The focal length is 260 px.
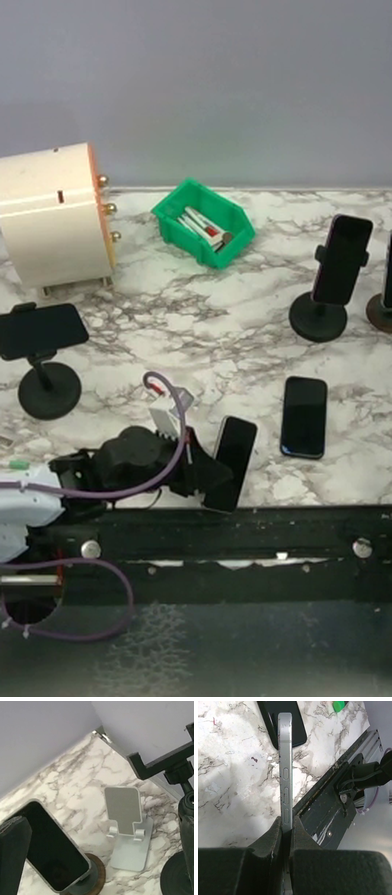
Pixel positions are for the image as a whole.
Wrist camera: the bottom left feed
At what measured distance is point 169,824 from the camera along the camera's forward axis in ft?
1.627

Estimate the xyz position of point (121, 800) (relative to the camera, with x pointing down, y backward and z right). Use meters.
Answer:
(0.004, -0.436, 0.042)

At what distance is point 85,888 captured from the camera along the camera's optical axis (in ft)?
1.558

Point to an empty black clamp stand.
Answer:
[171, 757]

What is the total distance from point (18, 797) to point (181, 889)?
46.1cm

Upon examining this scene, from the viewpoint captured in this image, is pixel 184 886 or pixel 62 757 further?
pixel 62 757

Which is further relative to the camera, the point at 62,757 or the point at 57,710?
the point at 62,757

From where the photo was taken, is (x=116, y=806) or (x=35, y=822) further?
(x=116, y=806)

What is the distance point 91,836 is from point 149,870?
5.51 inches

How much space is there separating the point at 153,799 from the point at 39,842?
25.1 centimetres

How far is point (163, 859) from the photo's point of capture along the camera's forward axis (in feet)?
1.517

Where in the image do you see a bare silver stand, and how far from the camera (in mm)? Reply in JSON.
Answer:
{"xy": [128, 820], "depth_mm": 449}

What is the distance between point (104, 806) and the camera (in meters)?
0.574

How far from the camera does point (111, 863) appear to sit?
0.488 meters

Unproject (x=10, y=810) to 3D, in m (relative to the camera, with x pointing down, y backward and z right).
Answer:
(0.031, -0.671, -0.216)

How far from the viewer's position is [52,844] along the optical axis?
1.364 feet

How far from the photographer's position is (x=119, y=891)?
45.9 cm

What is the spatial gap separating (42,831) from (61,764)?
0.324 meters

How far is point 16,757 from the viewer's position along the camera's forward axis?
67.6 centimetres
